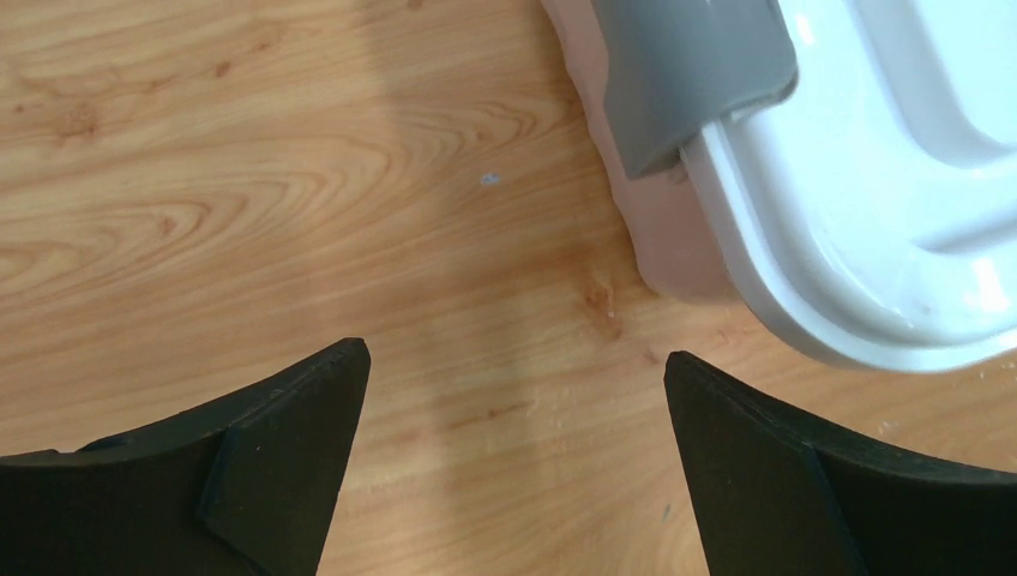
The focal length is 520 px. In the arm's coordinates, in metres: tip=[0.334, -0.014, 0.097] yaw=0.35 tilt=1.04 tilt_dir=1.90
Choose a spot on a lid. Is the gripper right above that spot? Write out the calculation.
Lid: pixel (862, 171)
Going straight down, the gripper lands at: (511, 365)
Gap right in the image: about 0.059 m
Gap up in the image: about 0.032 m
Image right, in the arm's axes = (cos(yaw), sin(yaw)) = (cos(0.35), sin(0.35)) = (0.939, 0.343)
Image up, in the arm's axes = (-sin(yaw), cos(yaw)) = (-0.343, 0.939)
Move = gap right * image right + gap up * image up = 0.059 * (0.939, 0.343) + 0.032 * (-0.343, 0.939) = (0.044, 0.050) m
Goal = tip + move = (0.334, -0.014) + (0.044, 0.050) = (0.378, 0.036) m
Distance to move = sqrt(0.044^2 + 0.050^2) = 0.067 m
Lined up (within 0.02 m)? 0.067 >= 0.02, so no
